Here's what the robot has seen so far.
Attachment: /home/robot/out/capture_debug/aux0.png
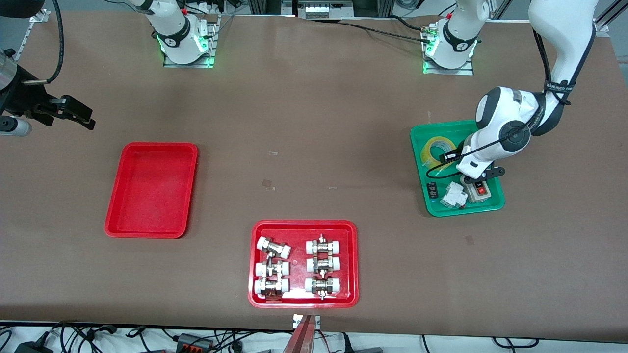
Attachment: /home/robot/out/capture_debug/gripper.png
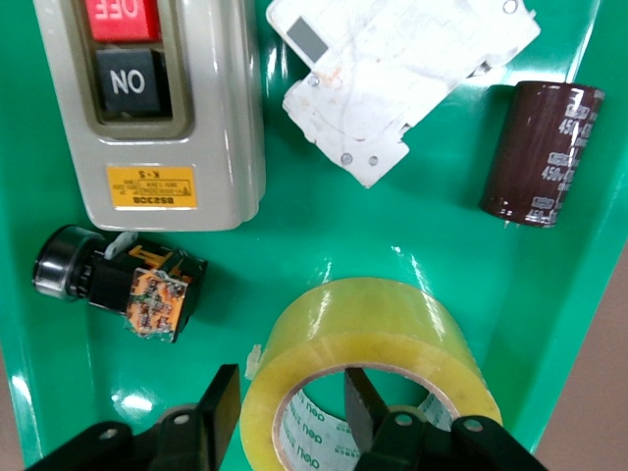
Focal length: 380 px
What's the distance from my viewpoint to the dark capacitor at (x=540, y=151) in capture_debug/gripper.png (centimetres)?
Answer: The dark capacitor at (x=540, y=151) in capture_debug/gripper.png sits 13.6 centimeters from the camera.
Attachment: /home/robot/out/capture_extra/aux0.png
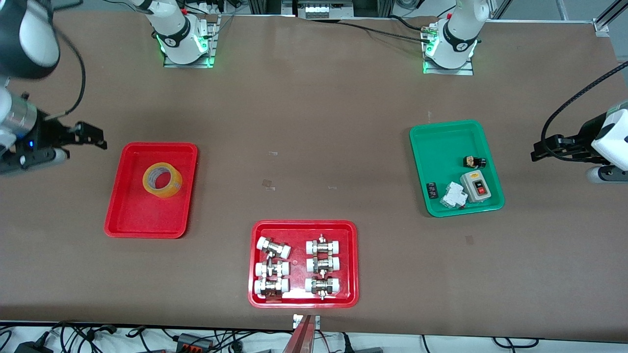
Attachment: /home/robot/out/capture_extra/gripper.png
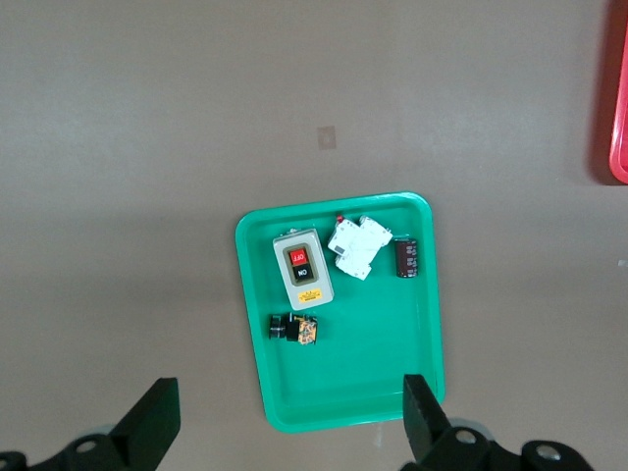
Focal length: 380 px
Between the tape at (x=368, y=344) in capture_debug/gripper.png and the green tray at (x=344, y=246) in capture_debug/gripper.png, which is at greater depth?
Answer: Comparing the tape at (x=368, y=344) in capture_debug/gripper.png with the green tray at (x=344, y=246) in capture_debug/gripper.png, the object at greater depth is the green tray.
